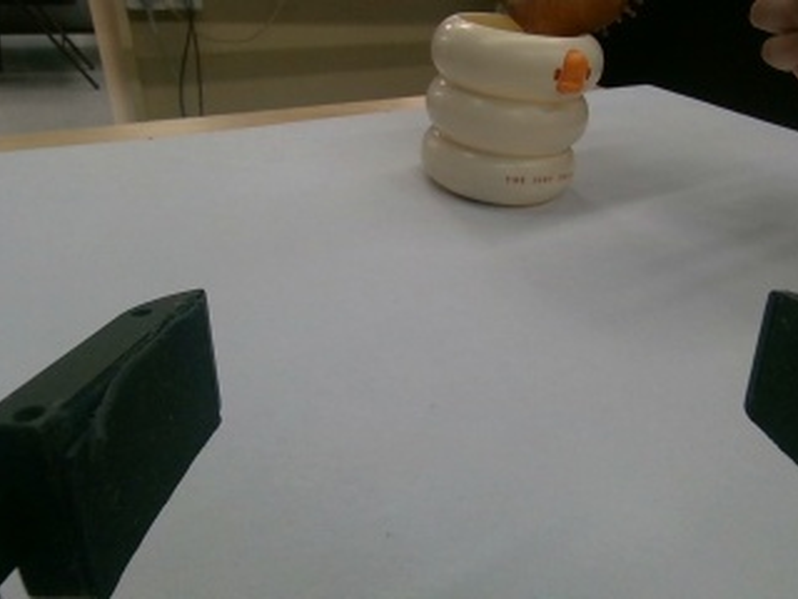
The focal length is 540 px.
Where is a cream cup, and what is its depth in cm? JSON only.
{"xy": [507, 63], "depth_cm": 29.5}
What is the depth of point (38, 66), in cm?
291.8
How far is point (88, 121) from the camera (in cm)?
229.5
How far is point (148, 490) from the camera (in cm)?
7.0
